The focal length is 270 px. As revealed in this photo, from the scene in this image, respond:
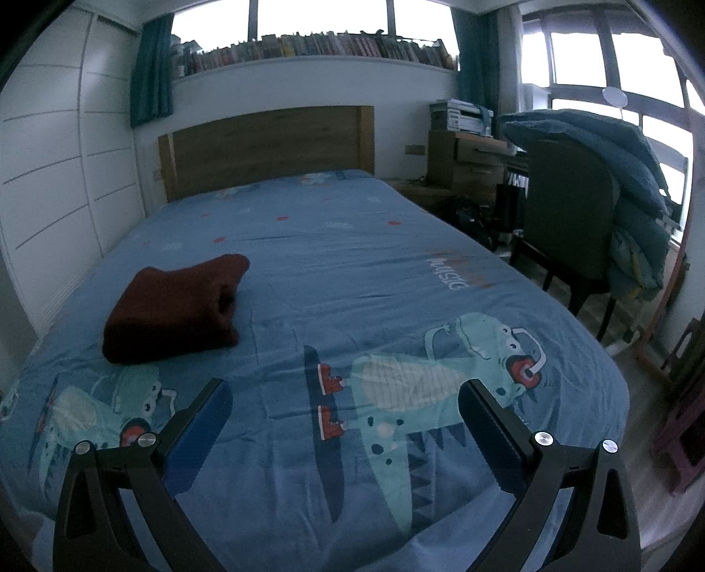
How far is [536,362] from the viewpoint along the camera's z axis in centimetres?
32.8

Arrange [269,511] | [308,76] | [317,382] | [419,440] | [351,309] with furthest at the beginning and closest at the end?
[308,76]
[351,309]
[317,382]
[419,440]
[269,511]

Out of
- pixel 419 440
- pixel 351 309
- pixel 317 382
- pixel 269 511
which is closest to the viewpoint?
pixel 269 511

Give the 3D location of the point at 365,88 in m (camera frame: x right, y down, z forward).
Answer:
(0.130, -1.573, 1.558)

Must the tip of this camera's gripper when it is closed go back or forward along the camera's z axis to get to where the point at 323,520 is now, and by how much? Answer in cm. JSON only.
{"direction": "forward", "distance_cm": 5.6}

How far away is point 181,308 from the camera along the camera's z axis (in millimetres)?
353

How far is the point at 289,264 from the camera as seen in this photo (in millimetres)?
611

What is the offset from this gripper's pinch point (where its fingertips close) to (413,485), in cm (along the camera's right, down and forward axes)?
(6.3, 14.5, 8.4)

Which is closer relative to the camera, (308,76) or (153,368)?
(153,368)

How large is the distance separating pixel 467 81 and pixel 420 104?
51.5 centimetres

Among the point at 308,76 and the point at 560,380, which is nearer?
the point at 560,380

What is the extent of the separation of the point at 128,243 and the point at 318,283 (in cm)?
97.7

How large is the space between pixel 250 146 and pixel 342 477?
6.582 feet

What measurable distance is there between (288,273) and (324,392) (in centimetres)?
32.5

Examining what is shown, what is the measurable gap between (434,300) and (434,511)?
1.157ft

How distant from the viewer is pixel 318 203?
107.2 cm

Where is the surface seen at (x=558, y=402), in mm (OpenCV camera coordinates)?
(282, 138, 263)

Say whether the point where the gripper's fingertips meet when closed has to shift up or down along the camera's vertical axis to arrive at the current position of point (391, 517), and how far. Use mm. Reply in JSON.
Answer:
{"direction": "down", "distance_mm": 163}

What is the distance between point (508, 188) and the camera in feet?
4.710

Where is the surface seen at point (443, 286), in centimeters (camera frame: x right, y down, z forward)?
(18.7, -2.6, 51.3)

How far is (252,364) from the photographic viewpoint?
1.149 ft

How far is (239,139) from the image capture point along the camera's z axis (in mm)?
1576

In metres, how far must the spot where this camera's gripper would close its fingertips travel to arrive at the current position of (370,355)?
0.237

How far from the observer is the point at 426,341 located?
1.245 ft

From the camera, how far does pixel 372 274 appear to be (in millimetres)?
560

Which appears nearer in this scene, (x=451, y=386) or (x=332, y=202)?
(x=451, y=386)

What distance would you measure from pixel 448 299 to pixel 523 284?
22.6 cm
